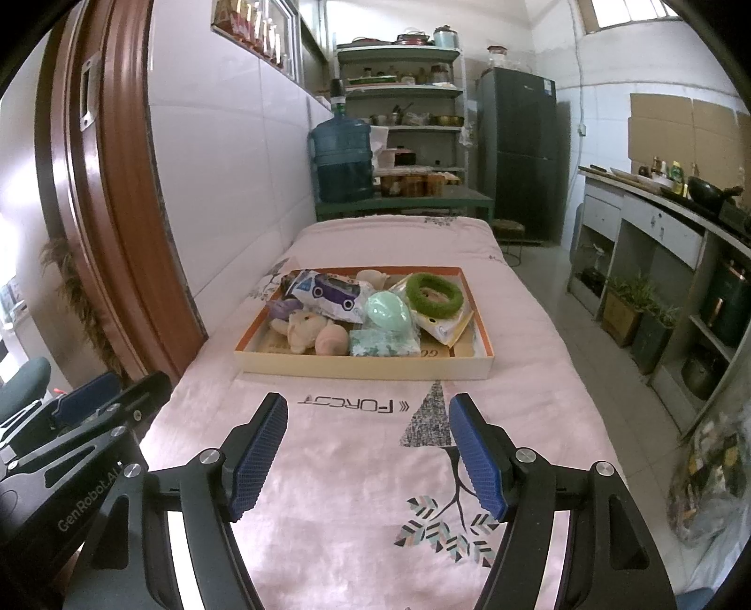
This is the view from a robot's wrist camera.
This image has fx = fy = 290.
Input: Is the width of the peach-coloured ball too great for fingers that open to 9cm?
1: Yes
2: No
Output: 2
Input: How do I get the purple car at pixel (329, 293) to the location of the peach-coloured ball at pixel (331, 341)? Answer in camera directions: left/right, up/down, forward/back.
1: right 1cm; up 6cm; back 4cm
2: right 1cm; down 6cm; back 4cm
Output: 2
